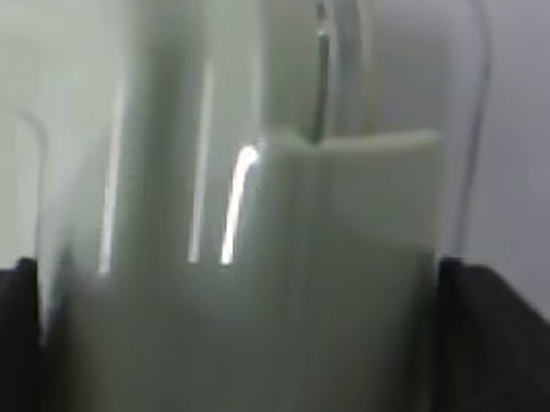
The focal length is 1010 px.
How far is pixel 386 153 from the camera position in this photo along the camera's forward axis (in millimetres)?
96

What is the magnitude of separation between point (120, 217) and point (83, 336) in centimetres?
1.5

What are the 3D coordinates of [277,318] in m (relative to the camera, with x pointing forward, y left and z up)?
(0.095, 0.000, -0.010)

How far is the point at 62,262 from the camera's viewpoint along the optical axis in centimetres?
10.6

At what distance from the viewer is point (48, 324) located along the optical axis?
113 millimetres

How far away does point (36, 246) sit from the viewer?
0.377 feet

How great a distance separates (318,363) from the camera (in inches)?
3.86

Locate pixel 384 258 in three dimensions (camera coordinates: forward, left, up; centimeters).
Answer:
(10.0, -1.1, -0.5)

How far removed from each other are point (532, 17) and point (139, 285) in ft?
0.232

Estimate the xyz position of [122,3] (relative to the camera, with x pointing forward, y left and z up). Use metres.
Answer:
(0.093, 0.014, 0.019)

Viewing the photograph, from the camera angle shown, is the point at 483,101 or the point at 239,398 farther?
the point at 483,101

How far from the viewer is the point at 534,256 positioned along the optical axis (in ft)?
0.467

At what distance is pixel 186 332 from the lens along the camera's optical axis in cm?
9.7

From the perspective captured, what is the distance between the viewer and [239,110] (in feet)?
0.298

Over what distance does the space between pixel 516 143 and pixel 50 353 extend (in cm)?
7.0

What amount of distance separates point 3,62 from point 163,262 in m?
0.037

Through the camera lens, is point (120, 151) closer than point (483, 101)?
Yes

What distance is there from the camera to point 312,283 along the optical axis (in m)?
0.095

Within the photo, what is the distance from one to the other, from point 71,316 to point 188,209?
0.020 m
